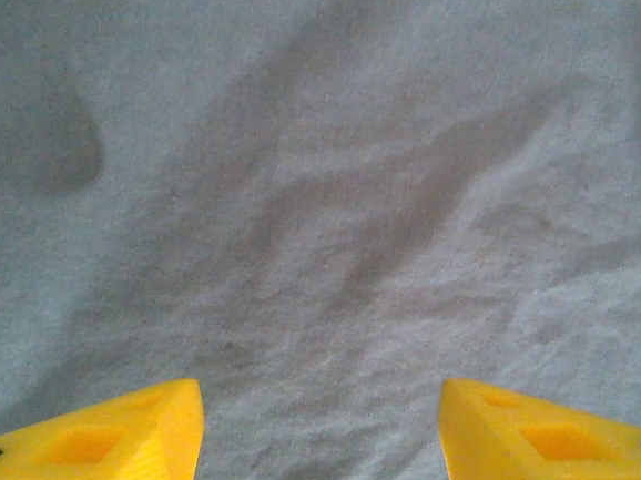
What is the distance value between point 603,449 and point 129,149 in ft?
0.37

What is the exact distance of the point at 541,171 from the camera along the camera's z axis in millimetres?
146

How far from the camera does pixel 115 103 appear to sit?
104mm

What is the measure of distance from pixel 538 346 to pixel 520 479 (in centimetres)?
11.2

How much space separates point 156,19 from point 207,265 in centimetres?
6.2

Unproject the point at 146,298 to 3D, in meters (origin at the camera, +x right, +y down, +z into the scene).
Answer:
(-0.046, 0.015, 0.114)

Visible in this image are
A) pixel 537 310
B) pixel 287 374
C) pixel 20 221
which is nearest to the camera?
pixel 20 221

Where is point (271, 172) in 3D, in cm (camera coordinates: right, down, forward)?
(-1.3, -1.8, 11.8)

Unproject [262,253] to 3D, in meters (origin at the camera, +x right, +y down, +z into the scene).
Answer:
(-0.016, 0.004, 0.121)

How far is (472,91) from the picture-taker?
0.438 feet

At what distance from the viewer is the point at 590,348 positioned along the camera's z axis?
16.7 centimetres

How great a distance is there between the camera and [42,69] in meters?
0.10

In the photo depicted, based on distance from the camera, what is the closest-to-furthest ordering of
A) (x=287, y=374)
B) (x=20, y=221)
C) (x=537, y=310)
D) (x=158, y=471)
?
(x=158, y=471) < (x=20, y=221) < (x=287, y=374) < (x=537, y=310)

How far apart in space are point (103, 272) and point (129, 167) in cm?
2.7

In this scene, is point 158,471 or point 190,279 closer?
point 158,471

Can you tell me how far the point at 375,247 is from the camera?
13.2cm

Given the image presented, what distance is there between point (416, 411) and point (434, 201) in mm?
71

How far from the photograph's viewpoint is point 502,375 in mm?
155

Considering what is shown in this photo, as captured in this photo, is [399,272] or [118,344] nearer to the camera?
[118,344]

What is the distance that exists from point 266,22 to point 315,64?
0.64 inches

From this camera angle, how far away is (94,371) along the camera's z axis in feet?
0.37

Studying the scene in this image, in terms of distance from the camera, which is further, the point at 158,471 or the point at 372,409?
the point at 372,409

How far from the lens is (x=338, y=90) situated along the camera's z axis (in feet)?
0.40
